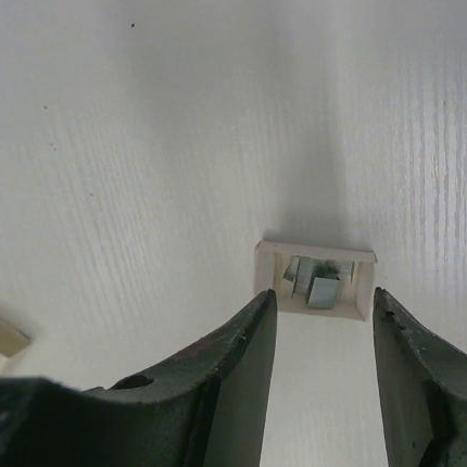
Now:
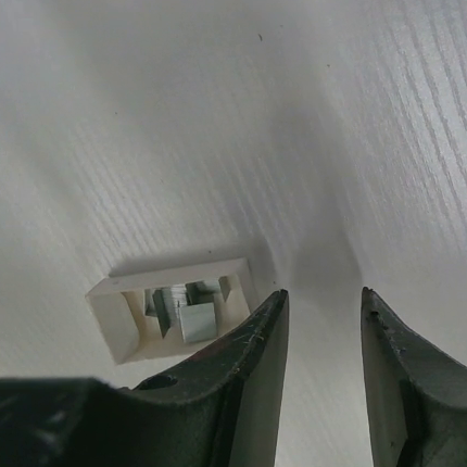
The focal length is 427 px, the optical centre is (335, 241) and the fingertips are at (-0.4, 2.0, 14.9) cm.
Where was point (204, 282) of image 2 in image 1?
[337, 263]
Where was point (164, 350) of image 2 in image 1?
[292, 308]
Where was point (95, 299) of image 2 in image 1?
[256, 253]
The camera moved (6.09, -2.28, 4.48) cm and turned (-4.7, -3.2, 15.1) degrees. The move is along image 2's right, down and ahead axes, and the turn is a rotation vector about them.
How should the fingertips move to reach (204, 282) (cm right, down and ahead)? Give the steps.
In image 1: (337, 263)
Lens distortion: small
Corrected for the turn = (337, 263) rotated by (4.7, 3.2, -15.1) degrees = (362, 224)
Parallax in x = 362 − 204 = 158 px
Pixels from centre = 362 − 335 = 27 px
Depth = (focal length × move right − pixels from centre × move ahead) / parallax = (427 × 6.09 − 27 × 4.48) / 158 = (2600.43 − 120.96) / 158 = 2479.47 / 158 = 15.7 cm
Right of the camera = (x − centre x) × depth / focal length = (204 − 335) × 15.7 / 427 = -4.8 cm
Down from the camera = (y − centre y) × depth / focal length = (282 − 241) × 15.7 / 427 = 1.5 cm
From the fingertips = (right, down, depth) − fingertips = (-4.8, 1.5, 15.7) − (-0.4, 2.0, 14.9) = (-4.4, -0.5, 0.8) cm
Between the fingers? maybe
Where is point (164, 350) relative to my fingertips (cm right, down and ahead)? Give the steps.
In image 1: (292, 308)
Lens distortion: small
Corrected for the turn = (292, 308) rotated by (4.7, 3.2, -15.1) degrees = (330, 278)
Parallax in x = 330 − 164 = 166 px
Pixels from centre = 330 − 335 = -5 px
Depth = (focal length × move right − pixels from centre × move ahead) / parallax = (427 × 6.09 − (-5) × 4.48) / 166 = (2600.43 − (-22.4)) / 166 = 2622.83 / 166 = 15.8 cm
Right of the camera = (x − centre x) × depth / focal length = (164 − 335) × 15.8 / 427 = -6.3 cm
Down from the camera = (y − centre y) × depth / focal length = (350 − 241) × 15.8 / 427 = 4.0 cm
From the fingertips = (right, down, depth) − fingertips = (-6.3, 4.0, 15.8) − (-0.4, 2.0, 14.9) = (-5.9, 2.0, 0.9) cm
Between the fingers? no
